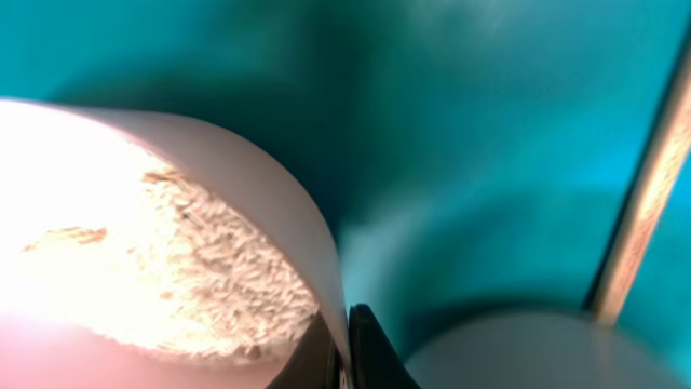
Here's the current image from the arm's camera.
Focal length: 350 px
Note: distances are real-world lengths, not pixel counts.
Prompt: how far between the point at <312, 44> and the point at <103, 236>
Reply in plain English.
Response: 3.5 inches or so.

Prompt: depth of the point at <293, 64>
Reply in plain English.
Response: I'd say 3.8 inches.

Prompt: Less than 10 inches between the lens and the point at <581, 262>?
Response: Yes

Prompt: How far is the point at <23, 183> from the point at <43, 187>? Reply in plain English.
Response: Roughly 0.2 inches.

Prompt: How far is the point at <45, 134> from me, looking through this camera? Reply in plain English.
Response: The point at <45, 134> sits about 3.9 inches away.

